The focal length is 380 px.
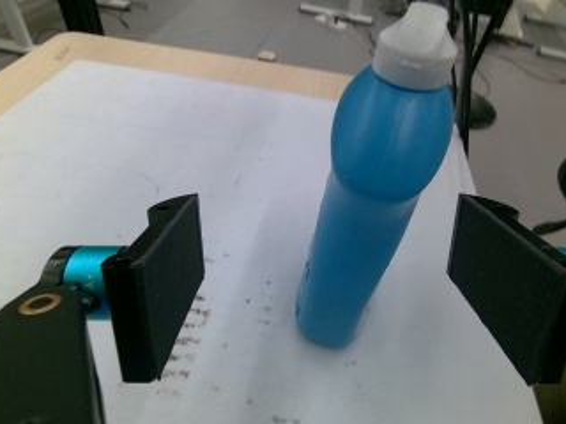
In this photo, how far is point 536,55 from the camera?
249.3 cm

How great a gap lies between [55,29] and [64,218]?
1835 millimetres

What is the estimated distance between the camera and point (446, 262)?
32.3cm

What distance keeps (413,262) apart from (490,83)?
2.204 m

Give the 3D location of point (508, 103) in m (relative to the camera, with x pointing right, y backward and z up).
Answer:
(1.178, -1.959, 0.568)

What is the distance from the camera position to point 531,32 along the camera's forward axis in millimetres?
2689

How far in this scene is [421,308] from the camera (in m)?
0.288

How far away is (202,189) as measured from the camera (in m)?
0.357

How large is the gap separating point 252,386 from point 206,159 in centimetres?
22.7

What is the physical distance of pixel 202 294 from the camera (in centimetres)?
28.0

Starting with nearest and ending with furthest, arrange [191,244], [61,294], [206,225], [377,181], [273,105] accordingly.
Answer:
[61,294] < [191,244] < [377,181] < [206,225] < [273,105]

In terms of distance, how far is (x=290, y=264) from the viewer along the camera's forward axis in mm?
307

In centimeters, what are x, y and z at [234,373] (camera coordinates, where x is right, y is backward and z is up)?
(-3.1, -24.2, -10.2)

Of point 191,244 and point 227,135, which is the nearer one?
point 191,244

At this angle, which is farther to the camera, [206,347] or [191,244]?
[206,347]

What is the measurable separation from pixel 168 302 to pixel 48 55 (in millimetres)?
587

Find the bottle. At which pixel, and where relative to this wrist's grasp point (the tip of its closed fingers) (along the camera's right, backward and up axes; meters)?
(370,212), offset (0.025, -0.056, 0.006)

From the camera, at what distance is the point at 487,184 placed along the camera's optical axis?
4.779 feet
